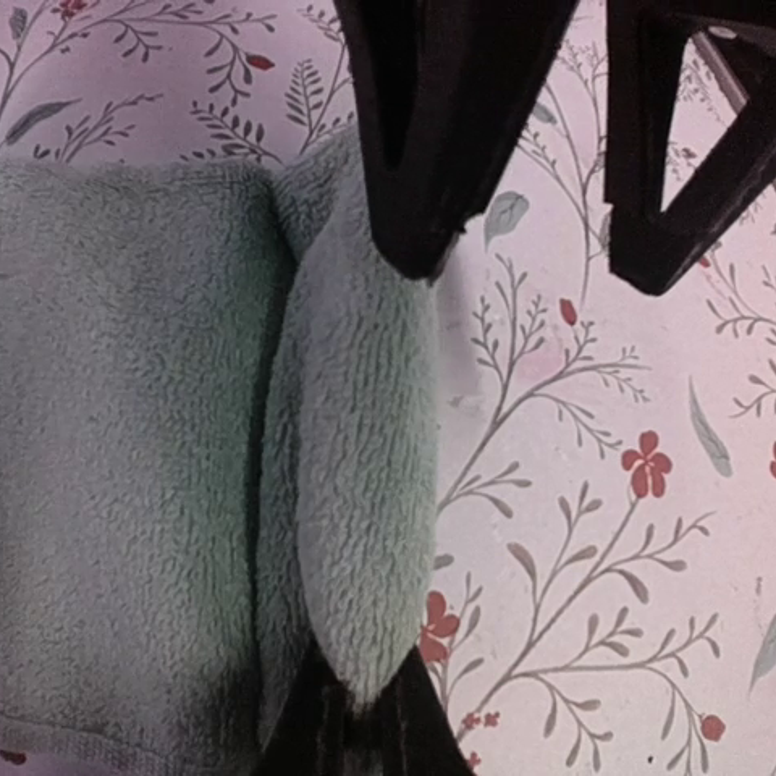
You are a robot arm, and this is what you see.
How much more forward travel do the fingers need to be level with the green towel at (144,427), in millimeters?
I'd say 21 mm.
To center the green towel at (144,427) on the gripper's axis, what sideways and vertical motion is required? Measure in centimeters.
Go 4.1 cm left and 3.8 cm up.
